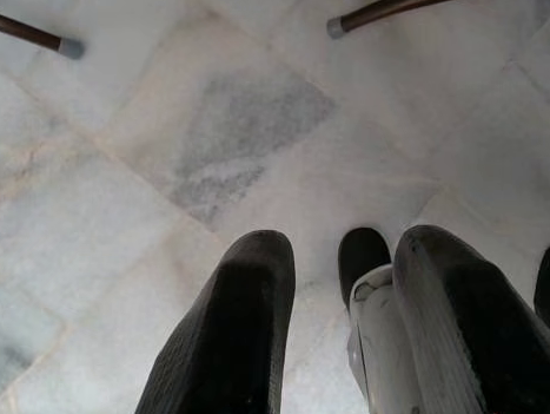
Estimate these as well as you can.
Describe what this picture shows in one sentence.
Two dark gripper fingers reach down over a pale marble-like tiled floor, with two brown legs with grey tips at the top and a dark rounded shape with something white beside the right finger.
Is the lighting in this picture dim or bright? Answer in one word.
Dim
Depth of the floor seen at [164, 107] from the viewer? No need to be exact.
70 cm.
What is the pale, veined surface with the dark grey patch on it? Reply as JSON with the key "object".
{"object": "tiled floor"}
